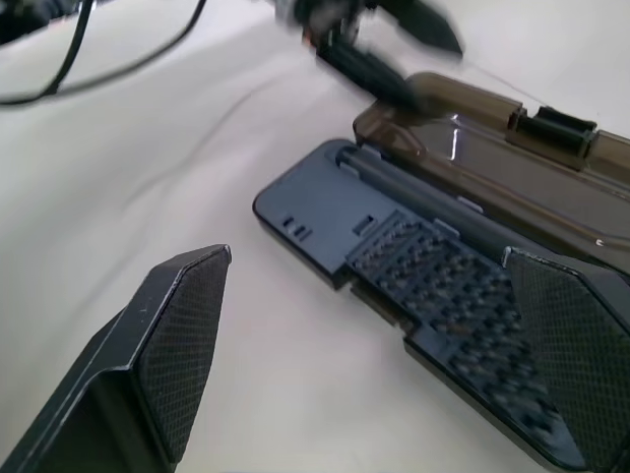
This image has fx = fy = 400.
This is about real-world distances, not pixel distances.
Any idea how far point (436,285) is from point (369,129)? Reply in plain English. Going straight from point (436,285) to point (369,129) covers 12.2 cm.
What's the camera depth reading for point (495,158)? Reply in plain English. From the lens, point (495,158) is about 24.9 cm away.
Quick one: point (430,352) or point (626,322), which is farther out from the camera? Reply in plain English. Measured from the camera, the farther of point (626,322) and point (430,352) is point (430,352).
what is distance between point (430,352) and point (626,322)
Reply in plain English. Point (430,352) and point (626,322) sit about 12.2 cm from each other.
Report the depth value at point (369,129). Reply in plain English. From where the picture was taken, point (369,129) is about 27.0 cm away.
